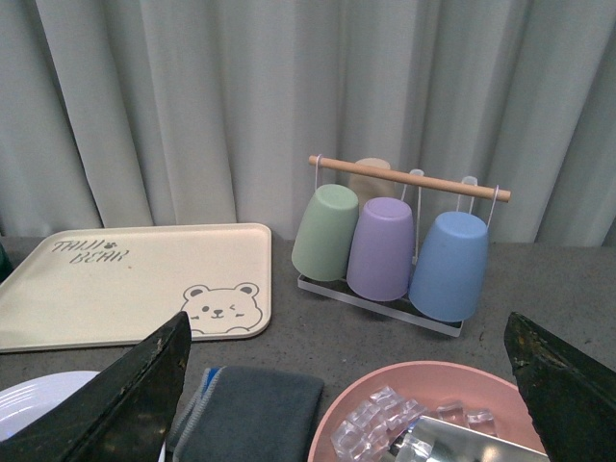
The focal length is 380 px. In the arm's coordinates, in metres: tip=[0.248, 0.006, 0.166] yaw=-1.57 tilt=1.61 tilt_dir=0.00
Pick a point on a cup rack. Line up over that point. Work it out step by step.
Cup rack: at (385, 309)
Spot straight below the gripper: below the picture
Error right in the picture: about 0.090 m
Error up in the picture: about 0.326 m
Picture right, in the arm's axes = (cos(yaw), sin(yaw)) = (cos(-1.57), sin(-1.57)) = (0.001, -1.000)
Picture up, in the arm's axes = (-sin(yaw), cos(yaw)) = (1.000, 0.001)
Move = error right * picture right + error up * picture up = 0.090 * (0.001, -1.000) + 0.326 * (1.000, 0.001) = (0.326, -0.090) m
Goal = tip + move = (0.248, 0.006) + (0.326, -0.090) = (0.574, -0.084) m
Length of the move = sqrt(0.326^2 + (-0.090)^2) = 0.338 m
Lined up before moving (within 0.02 m)? 0.338 >= 0.02, so no
